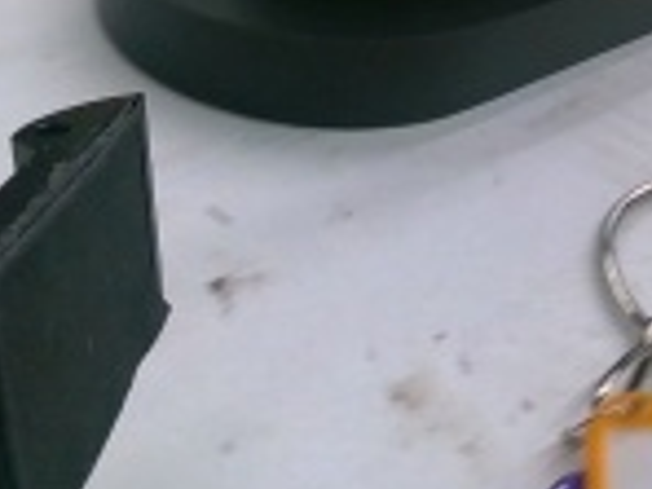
Q1. Quick one: depth of point (257, 262)? Answer in centimetres. A rough figure will do. Leave out the unit.
A1. 24

Q2. Is the distance from the camera to point (341, 46) greater than the distance to point (15, 213)?
A2. Yes

Q3. Camera-wise, point (645, 37) or point (473, 442), which is closer?
A3. point (473, 442)

Q4. Compute the depth of point (645, 103) in camera coordinates. Answer in centimetres. A rough figure will do. Leave out the unit.
A4. 30

